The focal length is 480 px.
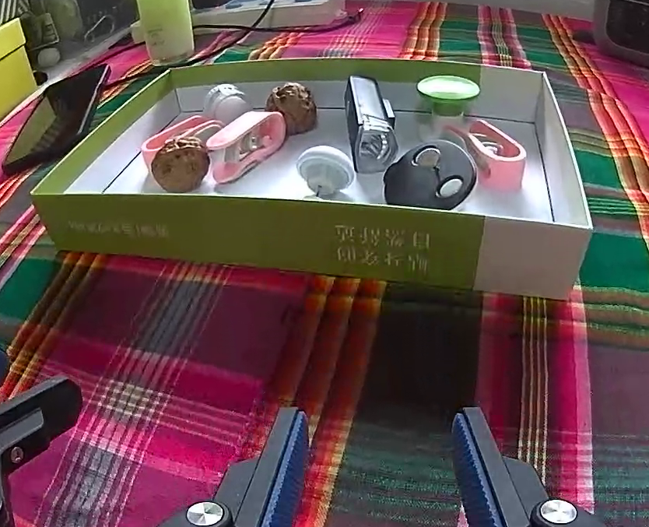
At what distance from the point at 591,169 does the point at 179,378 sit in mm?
226

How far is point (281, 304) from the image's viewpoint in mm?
181

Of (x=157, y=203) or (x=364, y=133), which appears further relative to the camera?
(x=364, y=133)

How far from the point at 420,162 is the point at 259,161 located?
0.095 metres

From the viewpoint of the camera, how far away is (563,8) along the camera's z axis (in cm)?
52.8

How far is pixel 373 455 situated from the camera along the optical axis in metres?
0.133

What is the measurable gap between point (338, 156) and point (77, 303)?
13.4cm

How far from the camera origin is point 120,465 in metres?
0.138

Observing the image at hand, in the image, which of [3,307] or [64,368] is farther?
[3,307]

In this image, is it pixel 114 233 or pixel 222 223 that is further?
pixel 114 233

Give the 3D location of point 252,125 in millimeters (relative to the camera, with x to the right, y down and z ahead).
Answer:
(-38, -71, 238)

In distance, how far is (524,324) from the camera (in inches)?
6.29

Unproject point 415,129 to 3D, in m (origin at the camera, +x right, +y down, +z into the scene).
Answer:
(0.050, -0.077, 0.263)

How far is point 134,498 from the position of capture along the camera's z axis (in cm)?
12.9

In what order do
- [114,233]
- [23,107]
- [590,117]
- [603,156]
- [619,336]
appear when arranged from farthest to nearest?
1. [23,107]
2. [590,117]
3. [603,156]
4. [114,233]
5. [619,336]

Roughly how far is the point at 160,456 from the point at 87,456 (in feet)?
0.097

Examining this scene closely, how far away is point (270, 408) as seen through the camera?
14.9 cm

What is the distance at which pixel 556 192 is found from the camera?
7.73 inches

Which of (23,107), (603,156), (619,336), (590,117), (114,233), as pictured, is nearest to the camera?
(619,336)

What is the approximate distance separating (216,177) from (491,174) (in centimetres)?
13.5

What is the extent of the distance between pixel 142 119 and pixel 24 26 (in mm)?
483

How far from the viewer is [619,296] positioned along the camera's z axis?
16.3 cm

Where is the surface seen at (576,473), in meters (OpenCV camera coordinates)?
(0.074, 0.062, 0.117)
